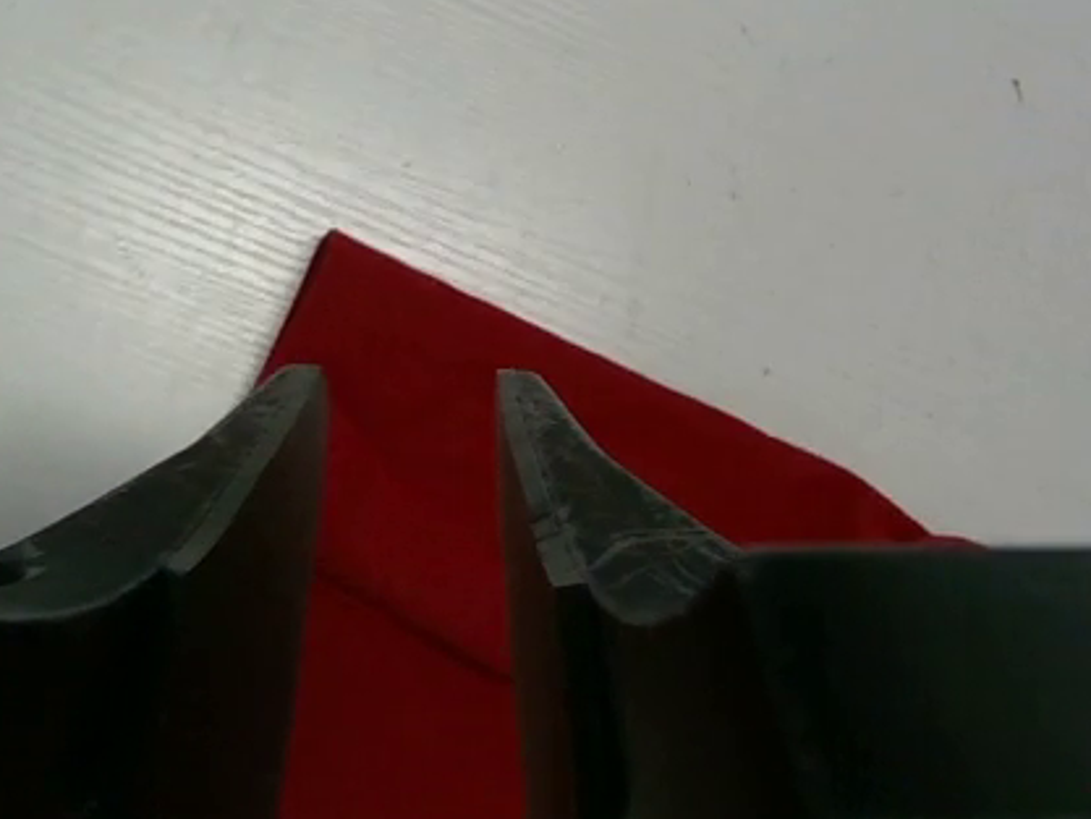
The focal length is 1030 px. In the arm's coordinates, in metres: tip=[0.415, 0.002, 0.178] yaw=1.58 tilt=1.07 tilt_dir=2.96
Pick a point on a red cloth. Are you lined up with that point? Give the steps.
Red cloth: pixel (401, 791)
Spot straight below the gripper: (241, 414)
Gap right in the picture: about 0.049 m
Gap up in the picture: about -0.109 m
Picture right, in the arm's axes = (cos(yaw), sin(yaw)) = (cos(1.58), sin(1.58)) = (-0.009, 1.000)
Picture up, in the arm's axes = (-sin(yaw), cos(yaw)) = (-1.000, -0.009)
Move = gap right * picture right + gap up * picture up = 0.049 * (-0.009, 1.000) + (-0.109) * (-1.000, -0.009) = (0.109, 0.050) m
Goal = tip + move = (0.415, 0.002) + (0.109, 0.050) = (0.524, 0.052) m
Length of the move = sqrt(0.109^2 + 0.050^2) = 0.120 m
Lined up (within 0.02 m)? 0.120 >= 0.02, so no
